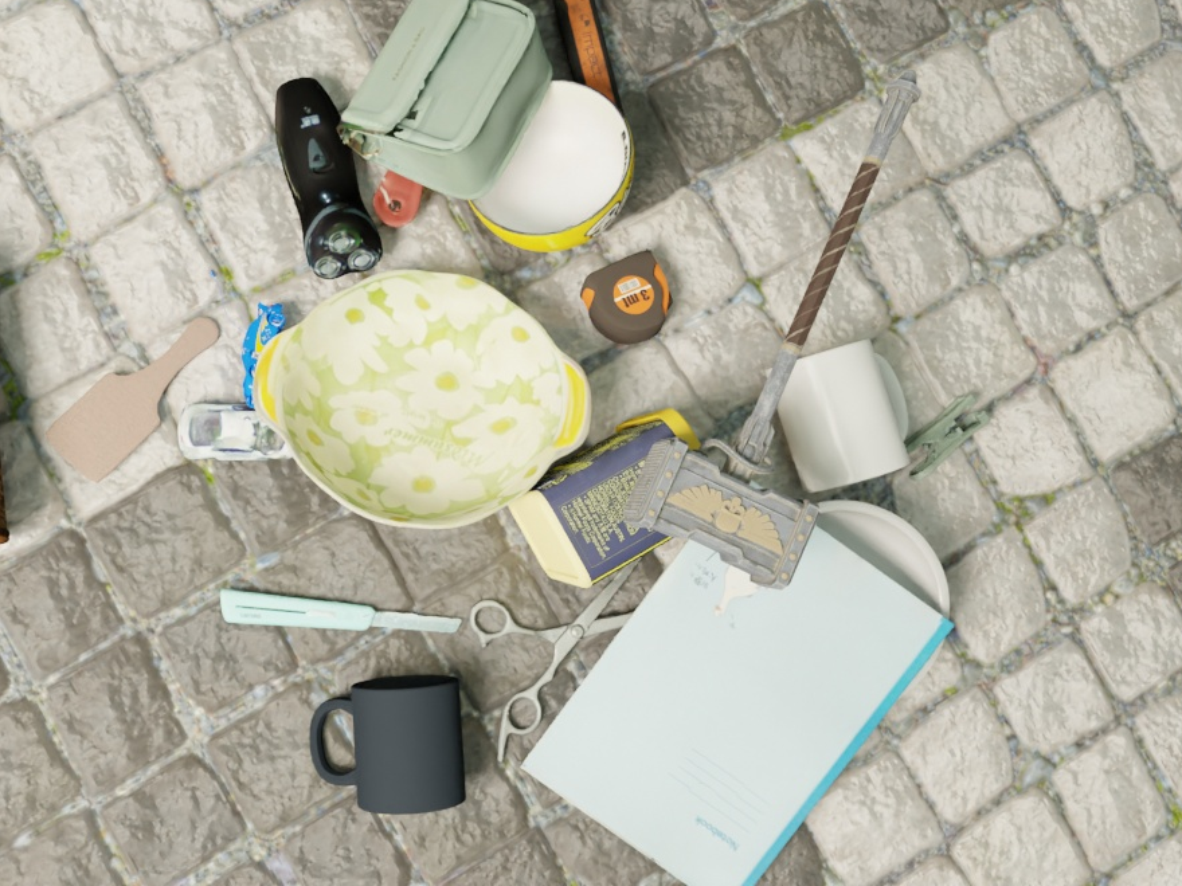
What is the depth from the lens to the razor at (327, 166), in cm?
84.1
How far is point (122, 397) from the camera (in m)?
0.830
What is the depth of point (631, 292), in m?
0.856
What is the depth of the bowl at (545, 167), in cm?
85.1
